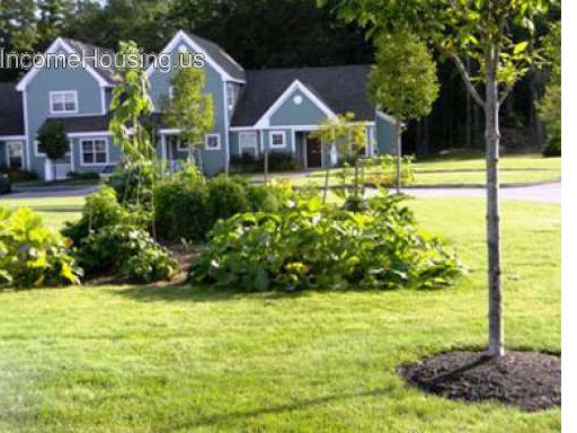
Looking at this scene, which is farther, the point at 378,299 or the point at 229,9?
the point at 229,9

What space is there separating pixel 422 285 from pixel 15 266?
4061mm

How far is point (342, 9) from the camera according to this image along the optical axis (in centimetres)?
489

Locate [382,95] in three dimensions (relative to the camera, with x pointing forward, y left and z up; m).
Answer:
(21.41, -2.51, 3.24)

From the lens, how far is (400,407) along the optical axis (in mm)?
4384

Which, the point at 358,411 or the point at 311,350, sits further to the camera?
the point at 311,350

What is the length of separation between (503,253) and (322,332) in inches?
170

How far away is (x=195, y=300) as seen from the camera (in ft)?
23.7

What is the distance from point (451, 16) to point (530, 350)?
229 centimetres

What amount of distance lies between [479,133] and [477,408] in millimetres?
48700

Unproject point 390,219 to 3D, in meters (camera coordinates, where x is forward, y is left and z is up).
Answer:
(8.63, -1.10, -0.03)

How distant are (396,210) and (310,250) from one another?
6.91ft

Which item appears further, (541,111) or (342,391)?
(541,111)

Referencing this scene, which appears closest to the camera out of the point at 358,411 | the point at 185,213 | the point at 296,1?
the point at 358,411

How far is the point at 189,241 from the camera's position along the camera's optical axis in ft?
34.9

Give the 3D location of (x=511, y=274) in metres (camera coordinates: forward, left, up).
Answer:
(8.17, -2.26, -0.59)

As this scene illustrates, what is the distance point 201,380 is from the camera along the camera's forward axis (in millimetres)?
4858

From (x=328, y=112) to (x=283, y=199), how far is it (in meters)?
28.9

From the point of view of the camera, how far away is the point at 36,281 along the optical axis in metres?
8.06

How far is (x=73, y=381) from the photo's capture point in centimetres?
484

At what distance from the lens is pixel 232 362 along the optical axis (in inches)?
206

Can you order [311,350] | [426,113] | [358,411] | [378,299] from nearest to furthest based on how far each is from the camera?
1. [358,411]
2. [311,350]
3. [378,299]
4. [426,113]

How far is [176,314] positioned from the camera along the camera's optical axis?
6647mm
